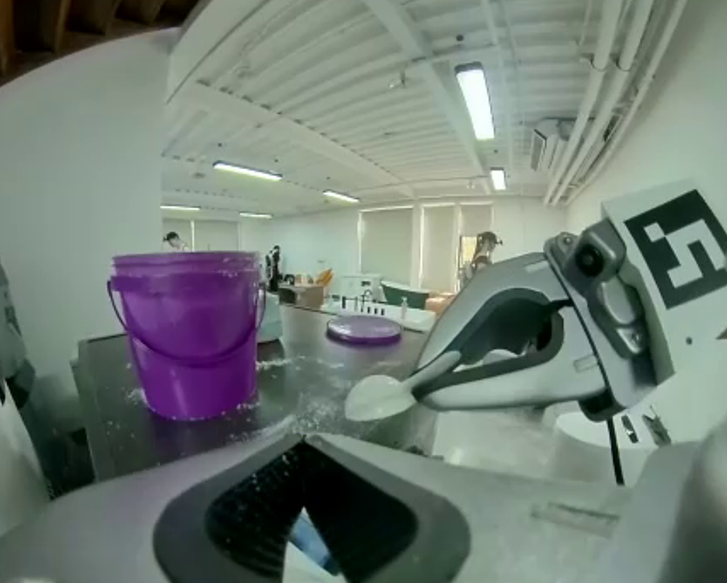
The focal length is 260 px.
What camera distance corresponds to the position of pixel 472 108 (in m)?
1.87

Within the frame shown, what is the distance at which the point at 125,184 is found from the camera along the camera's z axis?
920 mm

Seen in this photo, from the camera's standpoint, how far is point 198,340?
190 millimetres

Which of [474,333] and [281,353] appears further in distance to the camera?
[281,353]

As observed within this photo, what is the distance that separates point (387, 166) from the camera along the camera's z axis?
4.32 meters

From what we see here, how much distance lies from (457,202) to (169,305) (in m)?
5.43

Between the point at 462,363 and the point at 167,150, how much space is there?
13.936 feet

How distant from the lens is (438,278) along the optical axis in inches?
204.26

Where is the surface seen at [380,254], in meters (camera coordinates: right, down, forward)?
(0.334, -0.700, 5.014)

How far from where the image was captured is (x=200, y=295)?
18.4 cm

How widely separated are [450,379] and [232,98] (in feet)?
9.57

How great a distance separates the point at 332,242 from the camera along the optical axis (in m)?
4.91

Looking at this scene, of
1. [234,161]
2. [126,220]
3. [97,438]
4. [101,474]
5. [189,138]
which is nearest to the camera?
[101,474]

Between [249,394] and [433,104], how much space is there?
3.08m

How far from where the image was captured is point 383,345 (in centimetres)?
49.1

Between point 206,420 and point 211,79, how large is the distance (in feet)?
8.73

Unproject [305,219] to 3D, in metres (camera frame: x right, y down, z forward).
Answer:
(-1.080, -1.421, 4.829)

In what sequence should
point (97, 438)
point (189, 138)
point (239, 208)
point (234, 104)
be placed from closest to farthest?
point (97, 438)
point (234, 104)
point (189, 138)
point (239, 208)

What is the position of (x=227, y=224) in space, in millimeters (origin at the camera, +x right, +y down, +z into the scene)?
(-2647, -1399, 4569)

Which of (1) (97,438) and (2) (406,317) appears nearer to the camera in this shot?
(1) (97,438)

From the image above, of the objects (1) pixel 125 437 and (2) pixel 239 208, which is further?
(2) pixel 239 208

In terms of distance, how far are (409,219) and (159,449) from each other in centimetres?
506.1

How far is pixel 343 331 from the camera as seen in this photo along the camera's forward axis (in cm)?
52.0
